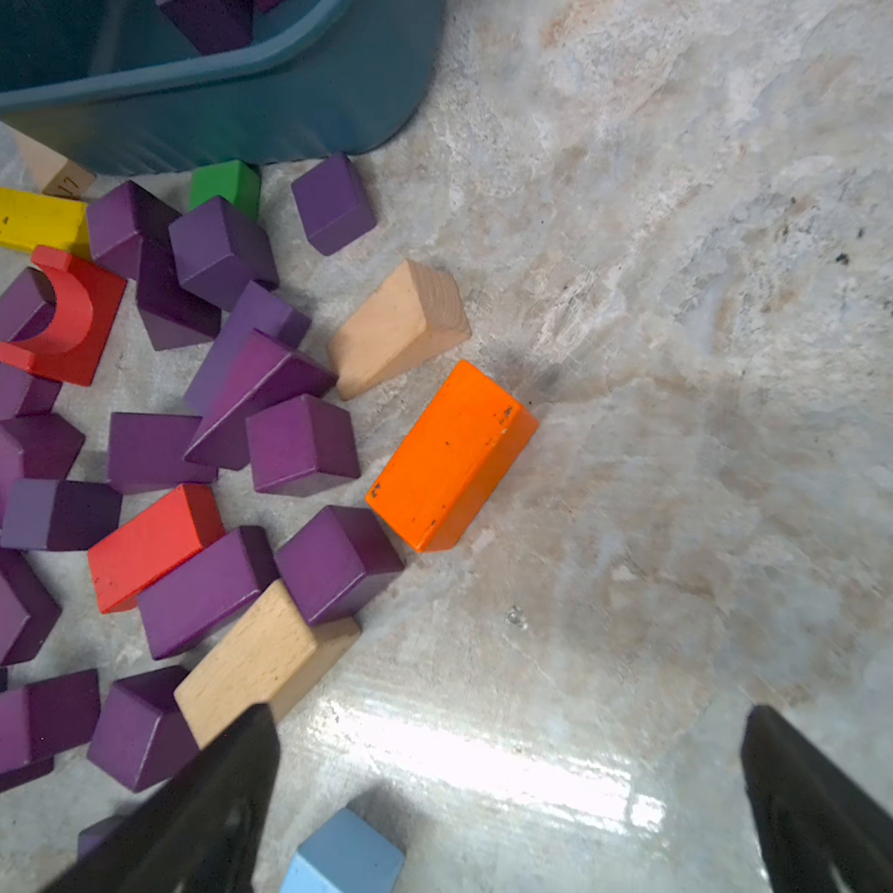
In the wrist camera view, aligning the jaws with the light blue cube takes a move of 6.8 cm to the left and 13.1 cm down.
Depth-wise, along the approach, the light blue cube lies in front of the fingers by 4.3 cm.
Distance from the claw tips to the orange block is estimated at 11.4 cm.
